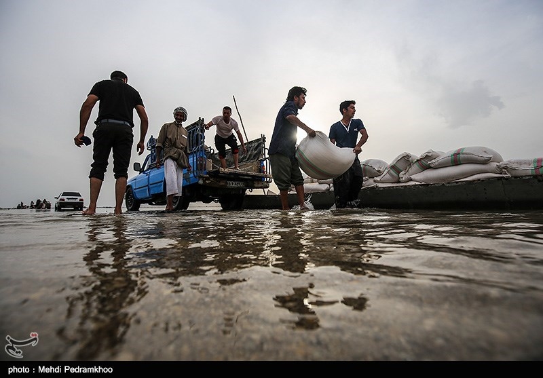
Along the camera's viewing axis, the spot at (464,161) is sixteen feet out.
Measured in 3D, the distance from the man carrying white sack at (288,146) to the black trousers at (348,184) is three feet.
The distance from the camera to the black trousers at (348,184) is fourteen feet.
The distance between the lens and the man carrying white sack at (288,146) is fourteen feet.
The z-distance from the camera to the spot at (200,163) is seventeen feet.
Measured point to point, the spot at (464,161) and the spot at (288,170) are nine feet apart.
